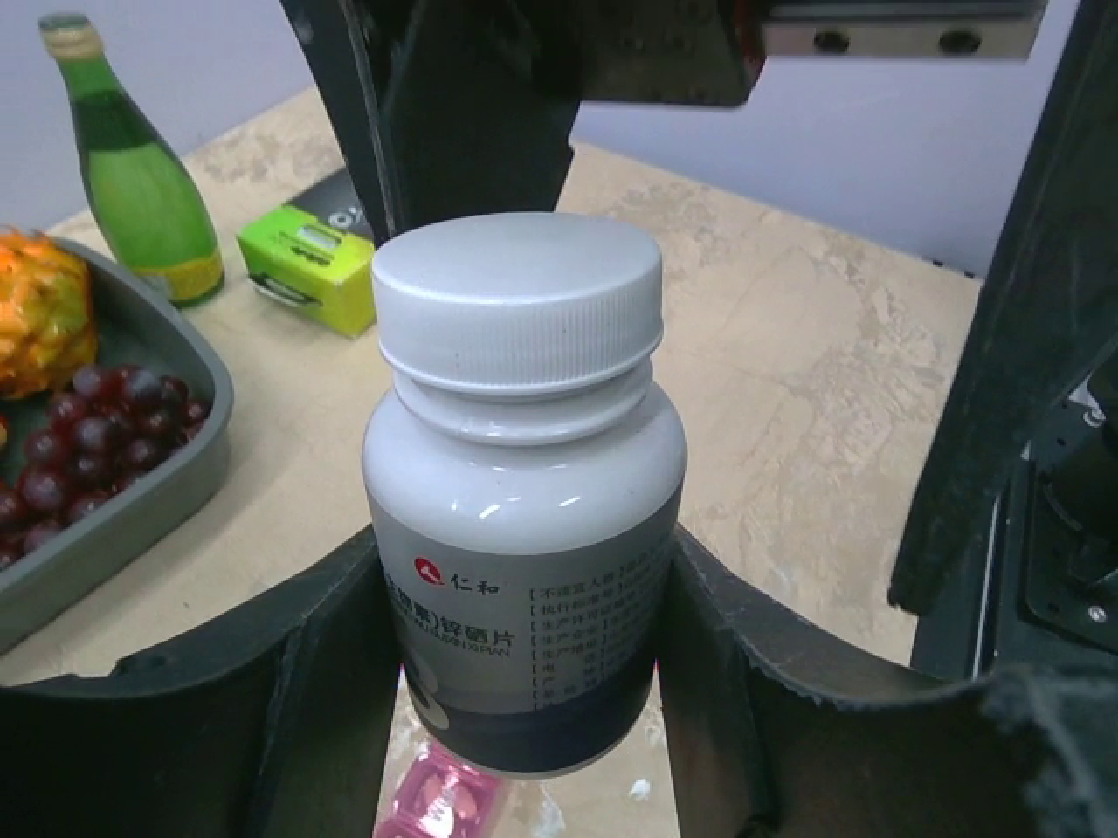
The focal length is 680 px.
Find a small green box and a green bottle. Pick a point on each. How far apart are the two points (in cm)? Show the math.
Small green box: at (315, 262), depth ≈ 46.8 cm
Green bottle: at (137, 166), depth ≈ 43.2 cm
Gap in the image plane ≈ 11.6 cm
Depth gap = 46.8 − 43.2 = 3.6 cm
Distance = √(gap in the image plane² + depth gap²) = √(11.6² + 3.6²) = 12.1 cm
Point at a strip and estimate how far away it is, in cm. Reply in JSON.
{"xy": [437, 795], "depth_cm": 30.2}
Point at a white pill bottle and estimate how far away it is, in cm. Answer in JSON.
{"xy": [521, 524], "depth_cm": 8.8}
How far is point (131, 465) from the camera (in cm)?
36.1
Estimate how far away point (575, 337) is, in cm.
8.0
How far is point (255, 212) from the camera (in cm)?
58.4
